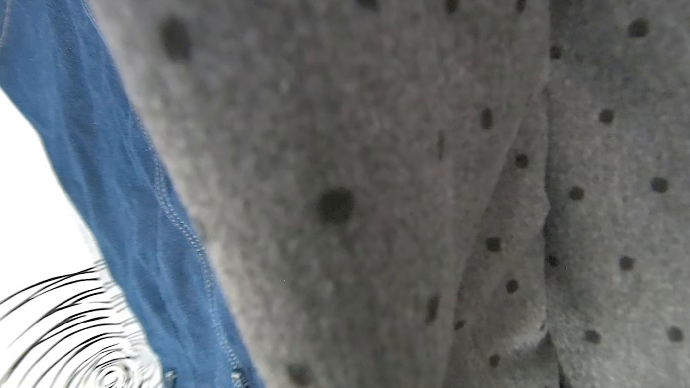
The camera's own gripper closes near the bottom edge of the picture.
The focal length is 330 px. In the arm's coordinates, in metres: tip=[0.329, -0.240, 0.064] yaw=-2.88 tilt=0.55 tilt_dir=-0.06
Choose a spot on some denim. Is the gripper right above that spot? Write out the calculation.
Denim: at (44, 54)
Spot straight below the gripper: (451, 288)
Error right in the picture ≈ -0.366 m
Error up in the picture ≈ 0.095 m
Picture right, in the arm's axes = (cos(yaw), sin(yaw)) = (cos(-2.88), sin(-2.88)) = (-0.966, -0.259)
Picture up, in the arm's axes = (-sin(yaw), cos(yaw)) = (0.259, -0.966)
Move = error right · picture right + error up · picture up = -0.366 · (-0.966, -0.259) + 0.095 · (0.259, -0.966) = (0.378, 0.003) m
New position = tip + move = (0.329, -0.240) + (0.378, 0.003) = (0.707, -0.237) m
Length of the move = √(0.378² + 0.003²) = 0.378 m
Lined up (within 0.02 m)? 0.378 ≥ 0.02, so no
